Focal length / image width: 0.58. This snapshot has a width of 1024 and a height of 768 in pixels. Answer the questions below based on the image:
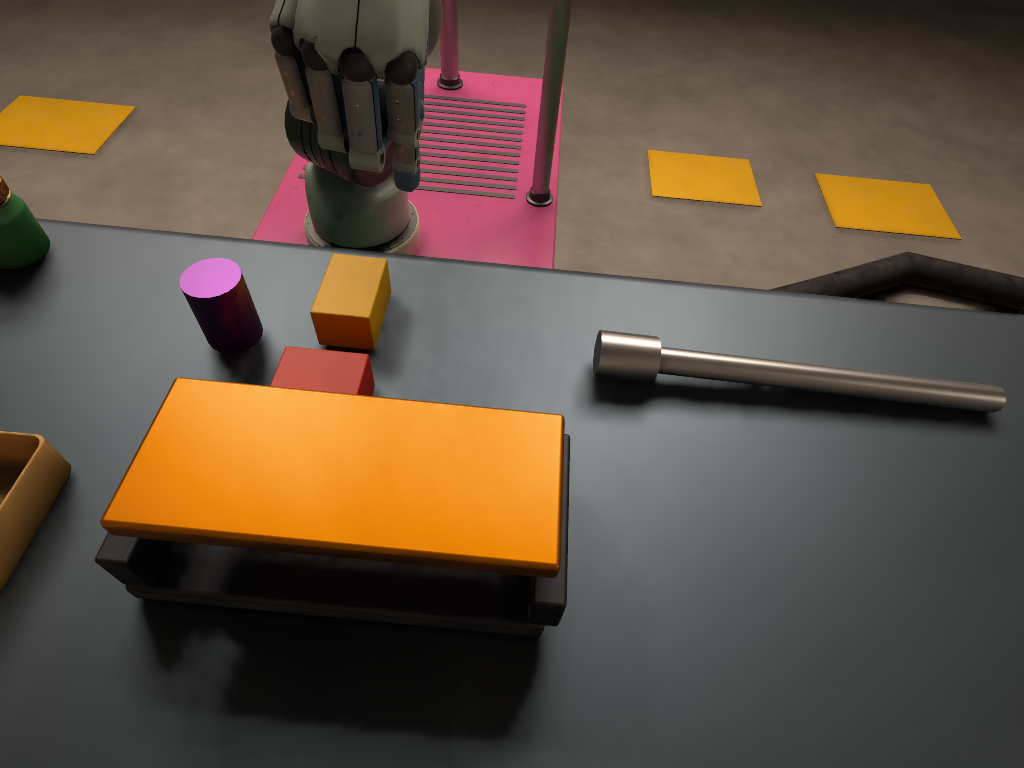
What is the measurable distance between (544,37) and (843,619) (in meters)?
3.107

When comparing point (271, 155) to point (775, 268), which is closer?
point (775, 268)

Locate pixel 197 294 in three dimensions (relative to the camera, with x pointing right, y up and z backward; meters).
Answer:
(-0.294, 0.084, -0.570)

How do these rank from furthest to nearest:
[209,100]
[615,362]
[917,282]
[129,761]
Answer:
1. [209,100]
2. [917,282]
3. [615,362]
4. [129,761]

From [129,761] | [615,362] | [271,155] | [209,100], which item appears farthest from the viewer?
[209,100]

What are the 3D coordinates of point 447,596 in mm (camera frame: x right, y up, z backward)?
(-50, -163, -469)

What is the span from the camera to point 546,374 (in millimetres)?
640

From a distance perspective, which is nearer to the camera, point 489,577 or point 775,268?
point 489,577

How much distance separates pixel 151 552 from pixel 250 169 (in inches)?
81.07

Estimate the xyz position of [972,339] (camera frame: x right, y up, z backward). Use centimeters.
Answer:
(53.5, 5.2, -71.0)

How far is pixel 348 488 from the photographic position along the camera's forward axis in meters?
0.417

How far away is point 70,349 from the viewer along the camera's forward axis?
0.622m

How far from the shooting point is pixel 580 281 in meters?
0.730

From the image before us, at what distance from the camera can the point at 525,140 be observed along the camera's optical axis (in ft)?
4.183

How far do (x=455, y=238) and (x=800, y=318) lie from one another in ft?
1.941

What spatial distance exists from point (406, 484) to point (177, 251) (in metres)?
0.493

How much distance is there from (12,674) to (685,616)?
505 mm

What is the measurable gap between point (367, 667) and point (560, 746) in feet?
0.498

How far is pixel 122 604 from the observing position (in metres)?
0.475

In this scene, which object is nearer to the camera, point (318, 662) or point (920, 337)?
point (318, 662)

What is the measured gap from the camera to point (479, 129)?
1286 mm

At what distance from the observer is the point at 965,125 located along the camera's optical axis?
2.692 m

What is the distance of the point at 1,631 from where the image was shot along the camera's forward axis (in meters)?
0.458
